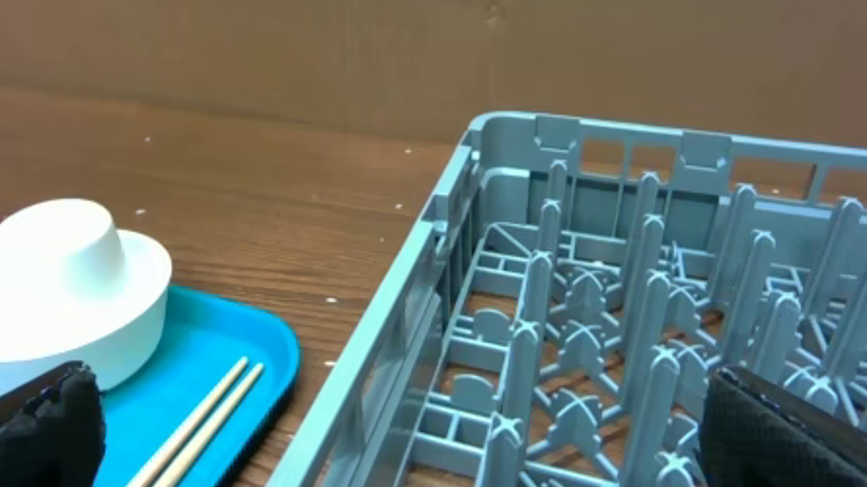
jaw tips to the bowl seen at <61, 299> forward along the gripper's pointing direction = 19.0 cm
the bowl seen at <61, 299> left-right relation to gripper = left
